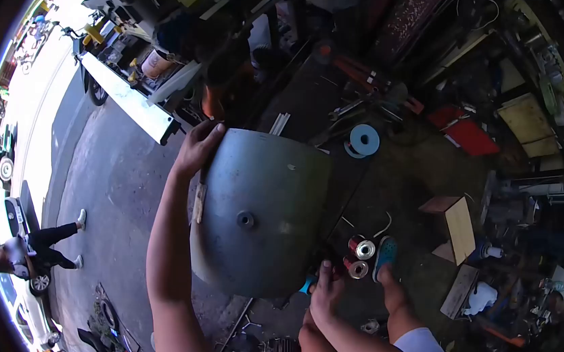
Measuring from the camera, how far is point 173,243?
0.999ft

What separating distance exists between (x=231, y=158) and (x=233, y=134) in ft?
0.148

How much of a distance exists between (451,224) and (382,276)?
1.479ft

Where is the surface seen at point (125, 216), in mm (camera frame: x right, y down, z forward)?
(-1076, 263, 1102)

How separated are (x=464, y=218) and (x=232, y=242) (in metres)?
1.093

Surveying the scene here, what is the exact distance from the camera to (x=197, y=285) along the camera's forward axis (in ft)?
3.352

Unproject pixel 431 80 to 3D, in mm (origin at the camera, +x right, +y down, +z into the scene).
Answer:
(761, -508, 790)

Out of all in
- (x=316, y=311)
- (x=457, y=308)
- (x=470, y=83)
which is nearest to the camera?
(x=316, y=311)

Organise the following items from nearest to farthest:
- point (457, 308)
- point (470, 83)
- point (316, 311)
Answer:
point (316, 311) → point (470, 83) → point (457, 308)

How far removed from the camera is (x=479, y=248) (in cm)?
85.2

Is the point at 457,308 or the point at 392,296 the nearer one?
the point at 392,296

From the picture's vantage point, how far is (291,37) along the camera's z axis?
0.927m

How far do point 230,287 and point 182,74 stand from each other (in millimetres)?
461

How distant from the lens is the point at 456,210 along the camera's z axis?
75.1 cm

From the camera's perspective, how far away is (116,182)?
3.484 feet

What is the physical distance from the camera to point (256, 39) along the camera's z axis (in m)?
1.149

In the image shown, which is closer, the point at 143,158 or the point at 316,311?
the point at 316,311

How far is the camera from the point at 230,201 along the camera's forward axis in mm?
359

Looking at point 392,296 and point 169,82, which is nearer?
point 169,82

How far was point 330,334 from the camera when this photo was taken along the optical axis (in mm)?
331

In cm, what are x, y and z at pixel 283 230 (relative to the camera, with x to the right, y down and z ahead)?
(0.2, 9.6, 36.1)

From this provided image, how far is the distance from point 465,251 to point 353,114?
94.8 cm

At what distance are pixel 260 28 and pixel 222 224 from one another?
1.235m
